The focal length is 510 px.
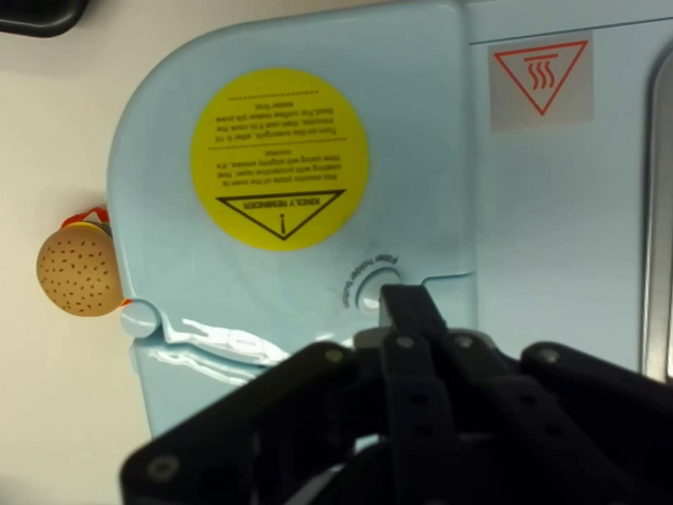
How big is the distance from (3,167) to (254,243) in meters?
0.32

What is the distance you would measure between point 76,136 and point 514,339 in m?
0.35

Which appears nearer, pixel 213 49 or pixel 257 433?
pixel 257 433

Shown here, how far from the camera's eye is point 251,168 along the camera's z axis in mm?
184

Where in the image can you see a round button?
[370,295]

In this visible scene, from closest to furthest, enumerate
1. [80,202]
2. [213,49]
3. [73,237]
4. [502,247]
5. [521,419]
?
[521,419] → [213,49] → [502,247] → [73,237] → [80,202]

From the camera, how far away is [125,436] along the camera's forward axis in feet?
1.47

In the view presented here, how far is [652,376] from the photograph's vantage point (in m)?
0.21

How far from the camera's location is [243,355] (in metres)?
0.20

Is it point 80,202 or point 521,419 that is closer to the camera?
point 521,419

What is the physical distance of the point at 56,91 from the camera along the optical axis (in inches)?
14.99

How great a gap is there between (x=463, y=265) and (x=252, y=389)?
110 millimetres

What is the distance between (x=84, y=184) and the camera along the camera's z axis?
0.40 m

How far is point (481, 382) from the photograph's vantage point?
0.353ft

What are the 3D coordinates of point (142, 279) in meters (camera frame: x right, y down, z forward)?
(-0.074, 0.010, 0.193)

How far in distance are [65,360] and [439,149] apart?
0.39m

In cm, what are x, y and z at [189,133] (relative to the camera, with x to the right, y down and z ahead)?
(-5.3, -4.3, 18.2)

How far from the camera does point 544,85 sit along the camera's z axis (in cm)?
18.5
